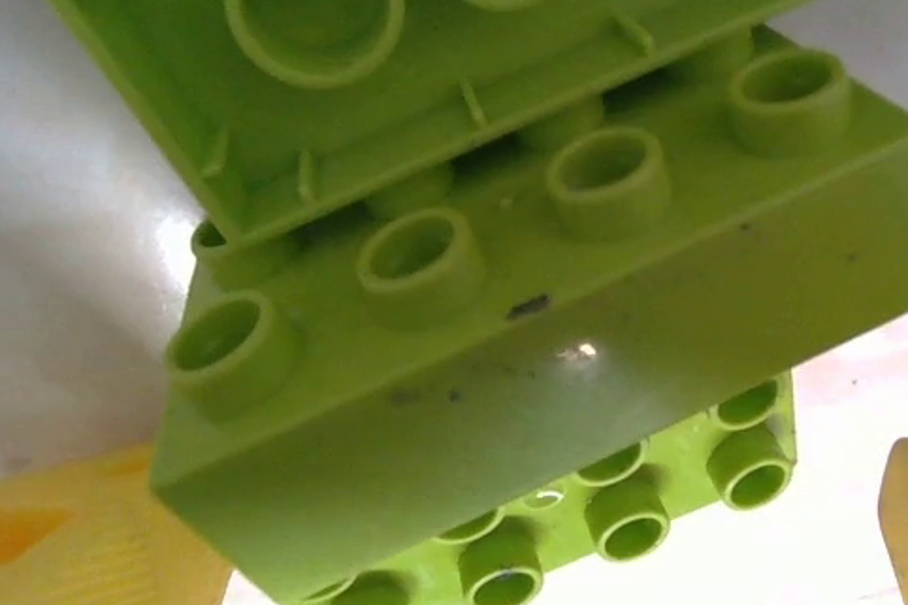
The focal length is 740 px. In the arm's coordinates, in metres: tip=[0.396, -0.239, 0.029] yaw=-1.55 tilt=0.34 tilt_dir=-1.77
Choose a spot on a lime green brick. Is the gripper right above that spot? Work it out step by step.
Lime green brick: at (394, 370)
Spot straight below the gripper: (566, 469)
Error right in the picture: about -0.020 m
Error up in the picture: about 0.039 m
Picture right, in the arm's axes = (cos(yaw), sin(yaw)) = (cos(-1.55), sin(-1.55)) = (0.021, -1.000)
Picture up, in the arm's axes = (-sin(yaw), cos(yaw)) = (1.000, 0.021)
Move = error right * picture right + error up * picture up = -0.020 * (0.021, -1.000) + 0.039 * (1.000, 0.021) = (0.039, 0.021) m
New position = tip + move = (0.396, -0.239) + (0.039, 0.021) = (0.435, -0.218) m
Distance to move = sqrt(0.039^2 + 0.021^2) = 0.044 m
Lined up (within 0.02 m)? 0.044 >= 0.02, so no
